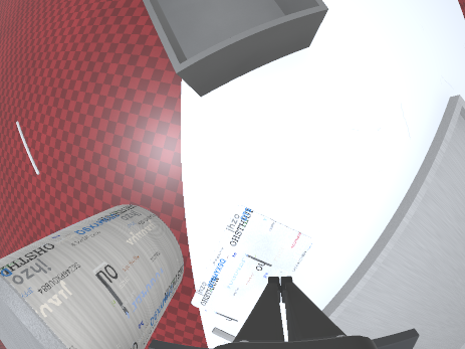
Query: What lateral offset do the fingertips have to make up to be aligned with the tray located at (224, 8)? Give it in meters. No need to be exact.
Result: Left by 0.04 m.
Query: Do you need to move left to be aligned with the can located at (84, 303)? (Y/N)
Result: Y.
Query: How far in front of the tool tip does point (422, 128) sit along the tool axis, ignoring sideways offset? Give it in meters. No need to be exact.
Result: 0.01 m.
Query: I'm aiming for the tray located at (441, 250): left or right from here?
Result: Right.
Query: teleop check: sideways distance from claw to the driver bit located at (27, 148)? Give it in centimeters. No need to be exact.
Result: Left by 23 cm.
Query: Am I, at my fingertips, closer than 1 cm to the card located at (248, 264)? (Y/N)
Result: N.
